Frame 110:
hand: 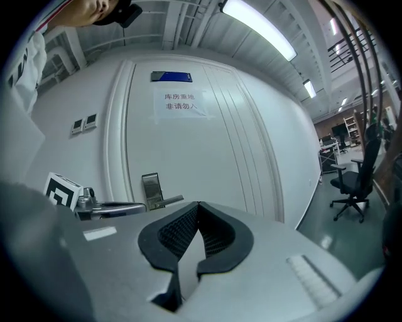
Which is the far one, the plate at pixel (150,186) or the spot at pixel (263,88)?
the spot at pixel (263,88)
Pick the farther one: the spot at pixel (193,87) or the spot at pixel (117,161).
the spot at pixel (193,87)
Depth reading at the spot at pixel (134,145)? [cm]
37.9 cm
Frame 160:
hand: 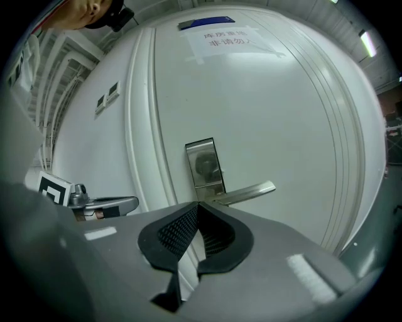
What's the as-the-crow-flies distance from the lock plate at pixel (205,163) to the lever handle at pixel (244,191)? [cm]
9.9 cm
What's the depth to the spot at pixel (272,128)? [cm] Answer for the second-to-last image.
74.8 cm
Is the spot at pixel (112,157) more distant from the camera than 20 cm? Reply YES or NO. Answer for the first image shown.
YES
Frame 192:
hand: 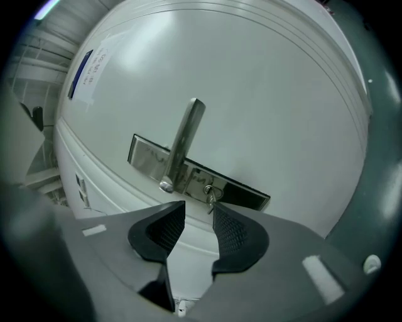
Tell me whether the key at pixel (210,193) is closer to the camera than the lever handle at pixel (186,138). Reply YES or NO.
NO
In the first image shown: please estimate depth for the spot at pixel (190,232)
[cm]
8.5 cm
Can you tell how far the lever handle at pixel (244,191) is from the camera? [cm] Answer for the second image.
15.6 cm
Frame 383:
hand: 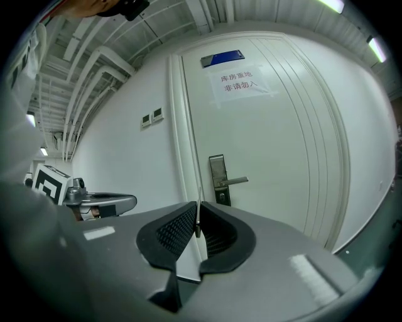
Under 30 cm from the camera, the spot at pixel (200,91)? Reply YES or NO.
NO
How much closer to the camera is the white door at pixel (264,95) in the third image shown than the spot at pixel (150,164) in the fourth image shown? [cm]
42.7 cm
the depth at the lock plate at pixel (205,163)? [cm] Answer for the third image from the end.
20.8 cm
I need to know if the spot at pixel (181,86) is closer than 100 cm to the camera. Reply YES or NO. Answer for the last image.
YES
